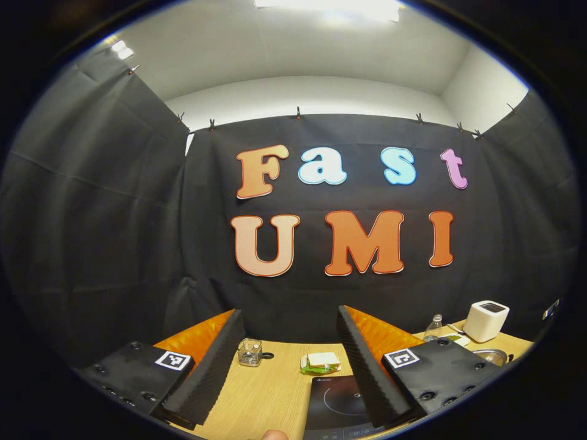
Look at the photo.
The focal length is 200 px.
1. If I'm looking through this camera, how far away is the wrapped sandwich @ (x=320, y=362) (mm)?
about 498 mm
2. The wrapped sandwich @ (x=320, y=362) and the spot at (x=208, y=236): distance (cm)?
about 87.9 cm
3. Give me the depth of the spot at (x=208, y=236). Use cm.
about 99.1 cm
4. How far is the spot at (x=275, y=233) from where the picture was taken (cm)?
about 94.3 cm
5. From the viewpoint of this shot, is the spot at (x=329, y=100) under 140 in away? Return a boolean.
true
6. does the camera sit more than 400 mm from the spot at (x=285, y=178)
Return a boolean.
true
